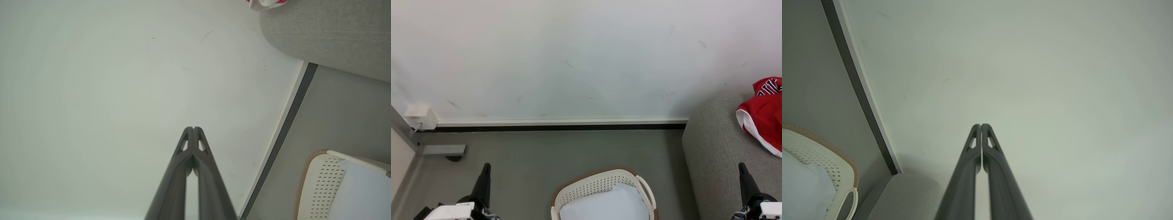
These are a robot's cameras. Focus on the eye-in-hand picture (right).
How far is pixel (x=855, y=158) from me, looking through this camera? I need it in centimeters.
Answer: 59.3 cm.
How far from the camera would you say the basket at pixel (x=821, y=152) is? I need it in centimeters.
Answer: 35.5 cm.
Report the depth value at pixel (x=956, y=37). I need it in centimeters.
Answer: 49.0 cm.
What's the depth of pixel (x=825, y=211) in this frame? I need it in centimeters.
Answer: 37.9 cm.
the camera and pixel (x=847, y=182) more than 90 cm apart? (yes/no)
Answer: No.
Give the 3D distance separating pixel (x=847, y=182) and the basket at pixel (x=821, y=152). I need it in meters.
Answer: 0.126 m.
